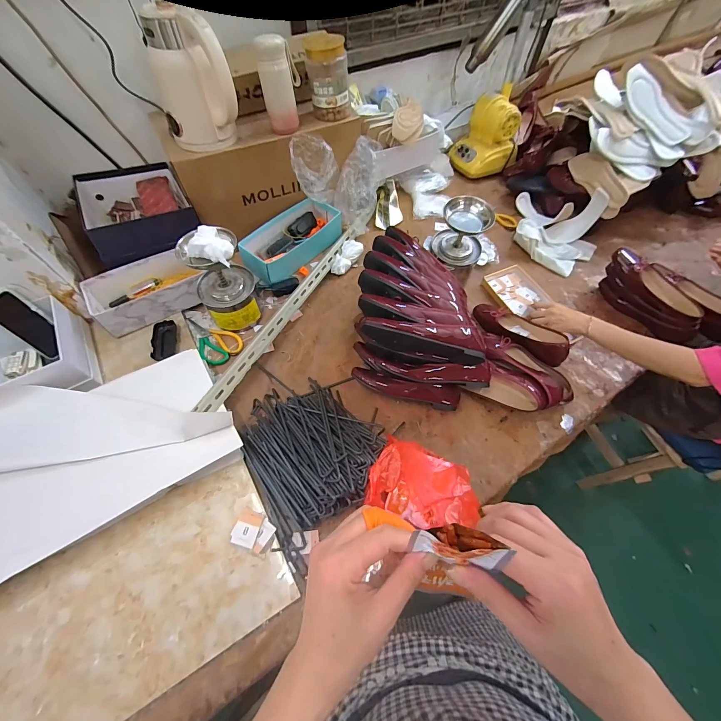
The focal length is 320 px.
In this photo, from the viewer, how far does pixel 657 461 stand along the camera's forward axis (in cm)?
105.7

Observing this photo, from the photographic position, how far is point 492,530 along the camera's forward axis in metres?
0.238

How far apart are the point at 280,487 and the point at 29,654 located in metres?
0.450

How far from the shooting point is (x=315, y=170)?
2.944 ft

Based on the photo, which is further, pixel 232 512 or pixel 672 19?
pixel 672 19

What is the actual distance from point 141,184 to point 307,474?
941mm

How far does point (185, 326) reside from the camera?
0.843 m

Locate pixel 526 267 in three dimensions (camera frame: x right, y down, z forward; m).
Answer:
(0.513, -0.288, 1.004)

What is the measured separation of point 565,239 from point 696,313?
421mm

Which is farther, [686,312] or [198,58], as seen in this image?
[686,312]

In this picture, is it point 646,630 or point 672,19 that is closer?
point 646,630

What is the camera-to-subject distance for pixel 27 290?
0.696 metres

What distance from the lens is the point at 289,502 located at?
0.637 m

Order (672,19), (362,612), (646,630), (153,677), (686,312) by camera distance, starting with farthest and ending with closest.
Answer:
(672,19), (646,630), (686,312), (153,677), (362,612)

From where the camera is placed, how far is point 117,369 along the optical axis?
2.573ft

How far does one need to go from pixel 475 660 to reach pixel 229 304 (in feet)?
2.603

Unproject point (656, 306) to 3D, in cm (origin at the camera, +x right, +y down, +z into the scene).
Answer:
(78.1, -14.3, 85.8)

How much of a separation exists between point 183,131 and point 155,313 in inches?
16.96

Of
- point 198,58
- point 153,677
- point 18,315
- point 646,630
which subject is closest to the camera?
point 153,677

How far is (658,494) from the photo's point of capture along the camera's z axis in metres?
1.315

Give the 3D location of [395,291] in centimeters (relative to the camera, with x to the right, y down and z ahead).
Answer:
(6.7, -13.4, 63.0)

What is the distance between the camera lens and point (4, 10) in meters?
0.608

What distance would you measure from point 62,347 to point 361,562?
2.562ft
